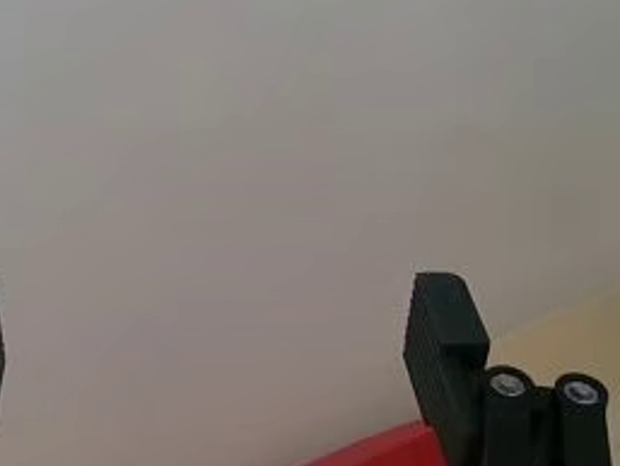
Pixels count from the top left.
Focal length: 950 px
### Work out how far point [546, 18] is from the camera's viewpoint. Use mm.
581 mm

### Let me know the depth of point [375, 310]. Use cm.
56.9 cm

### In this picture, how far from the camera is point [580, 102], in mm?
614 mm

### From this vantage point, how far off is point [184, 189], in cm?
47.8 cm

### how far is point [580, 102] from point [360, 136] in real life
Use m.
0.163 m

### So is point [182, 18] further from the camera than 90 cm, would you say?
no

